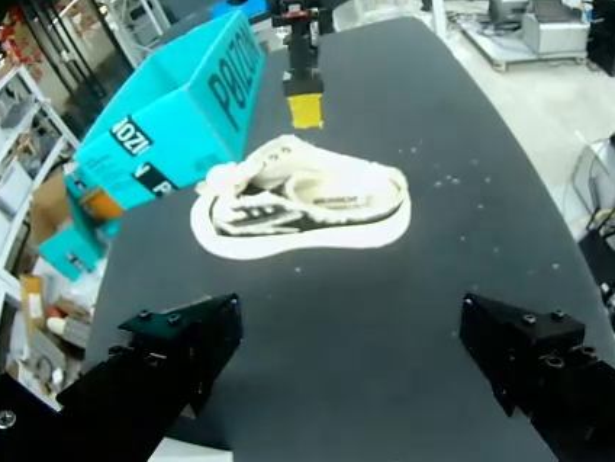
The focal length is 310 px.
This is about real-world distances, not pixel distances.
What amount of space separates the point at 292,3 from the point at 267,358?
0.308 metres

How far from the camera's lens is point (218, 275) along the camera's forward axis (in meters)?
0.368

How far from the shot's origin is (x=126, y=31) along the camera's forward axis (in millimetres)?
2813

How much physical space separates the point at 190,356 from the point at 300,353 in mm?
222

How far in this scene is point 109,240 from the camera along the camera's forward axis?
1.503 m

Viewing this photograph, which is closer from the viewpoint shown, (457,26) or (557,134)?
(557,134)

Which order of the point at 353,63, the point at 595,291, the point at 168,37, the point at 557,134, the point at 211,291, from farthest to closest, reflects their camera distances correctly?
the point at 168,37 > the point at 557,134 > the point at 353,63 > the point at 211,291 > the point at 595,291

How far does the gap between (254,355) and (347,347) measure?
9.7 centimetres

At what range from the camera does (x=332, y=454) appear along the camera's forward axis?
0.715 feet

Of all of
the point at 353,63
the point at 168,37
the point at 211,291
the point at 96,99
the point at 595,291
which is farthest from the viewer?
the point at 96,99

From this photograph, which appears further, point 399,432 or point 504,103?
point 504,103

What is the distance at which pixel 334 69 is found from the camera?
53.9 cm

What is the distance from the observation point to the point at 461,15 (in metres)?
1.820

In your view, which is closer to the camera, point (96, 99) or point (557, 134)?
point (557, 134)

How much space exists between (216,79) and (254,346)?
37.9 cm

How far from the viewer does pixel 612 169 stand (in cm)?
57.7

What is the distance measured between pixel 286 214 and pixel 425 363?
17.9 centimetres

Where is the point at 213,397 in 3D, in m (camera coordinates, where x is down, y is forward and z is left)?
(0.180, 0.286, 0.105)

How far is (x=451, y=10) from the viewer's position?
197.2 centimetres

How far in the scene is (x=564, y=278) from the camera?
0.211 metres

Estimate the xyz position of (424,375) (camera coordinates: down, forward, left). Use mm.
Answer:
(126, 228, -94)

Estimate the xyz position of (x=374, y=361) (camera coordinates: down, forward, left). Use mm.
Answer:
(117, 252, -56)

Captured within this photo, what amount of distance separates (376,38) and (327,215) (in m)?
0.518
